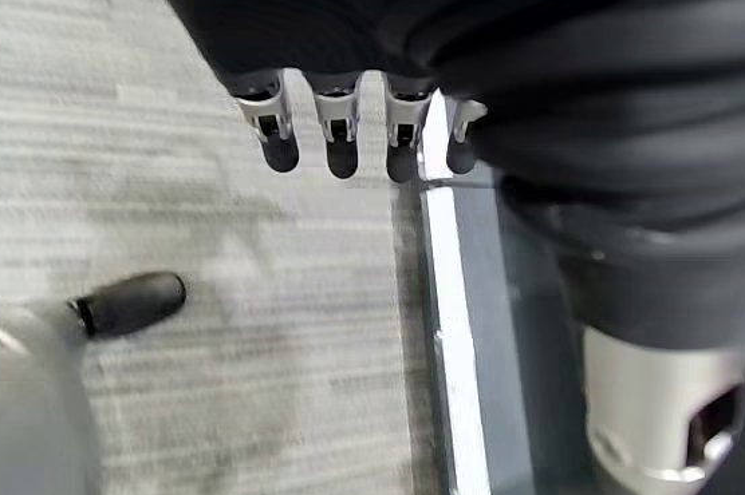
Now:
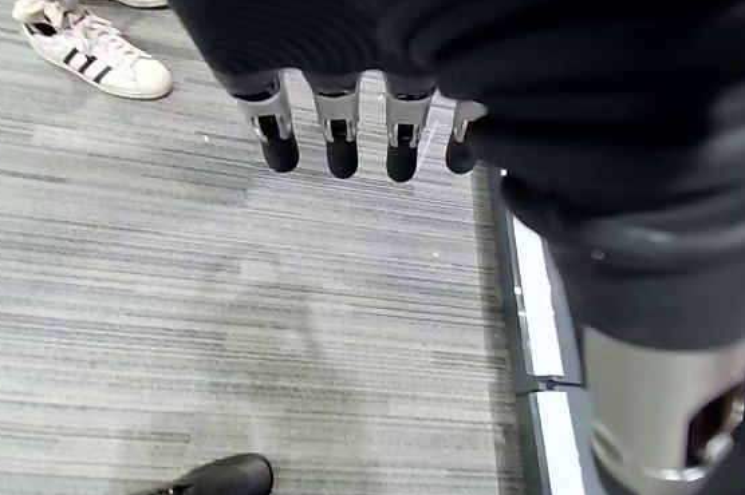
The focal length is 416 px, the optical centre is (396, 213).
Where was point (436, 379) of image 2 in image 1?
[345, 201]
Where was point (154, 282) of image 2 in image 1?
[13, 109]
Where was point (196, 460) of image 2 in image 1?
[100, 281]
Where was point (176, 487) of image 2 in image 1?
[80, 301]
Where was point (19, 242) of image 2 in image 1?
out of view
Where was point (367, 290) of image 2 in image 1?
hidden
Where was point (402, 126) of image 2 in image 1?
on the gripper
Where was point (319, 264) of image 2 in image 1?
[211, 89]
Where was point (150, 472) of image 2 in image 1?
[53, 295]
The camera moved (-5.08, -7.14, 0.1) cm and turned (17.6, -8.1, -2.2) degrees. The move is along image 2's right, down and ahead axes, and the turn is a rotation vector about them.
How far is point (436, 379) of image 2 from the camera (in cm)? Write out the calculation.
Same point in image 1: (345, 201)
Lens distortion: small
Without the rotation = (345, 201) rotated by (-17.6, 8.1, 2.2) degrees = (402, 331)
Disparity in y = 331 − 379 = -48 px
Pixels from centre = 331 − 213 = 118 px
Depth = (focal length × move down − pixels from centre × move ahead) / disparity = (416 × (-7.14) − 118 × 0.1) / (-48) = (-2970.24 − 11.8) / (-48) = -2982.04 / (-48) = 62.1 cm
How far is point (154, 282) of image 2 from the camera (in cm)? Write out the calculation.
Same point in image 1: (13, 109)
Lens distortion: small
Without the rotation = (13, 109) rotated by (-17.6, 8.1, 2.2) degrees = (120, 231)
Disparity in y = 231 − 282 = -51 px
Pixels from centre = 231 − 213 = 18 px
Depth = (focal length × move down − pixels from centre × move ahead) / disparity = (416 × (-7.14) − 18 × 0.1) / (-51) = (-2970.24 − 1.8) / (-51) = -2972.04 / (-51) = 58.3 cm
